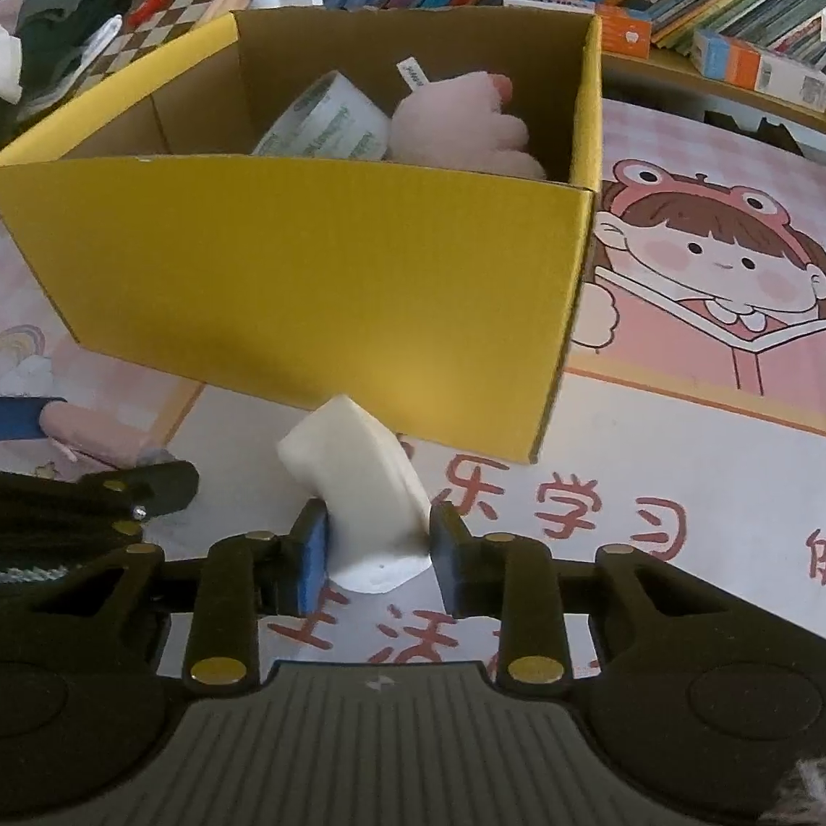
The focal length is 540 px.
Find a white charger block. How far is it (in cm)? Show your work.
Location: (348, 460)
Edge pixels: (324, 404), (398, 586)
Apparent size = sqrt((398 - 324)^2 + (586 - 404)^2) = 196 px
Physical size ≈ 5.6 cm
Depth = focal length * physical size / apparent size = 540 * 5.6 / 196 = 15.4 cm
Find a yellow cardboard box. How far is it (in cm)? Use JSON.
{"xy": [420, 294], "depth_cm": 14.8}
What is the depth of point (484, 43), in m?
0.258
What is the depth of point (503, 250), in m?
0.127
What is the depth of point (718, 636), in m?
0.054
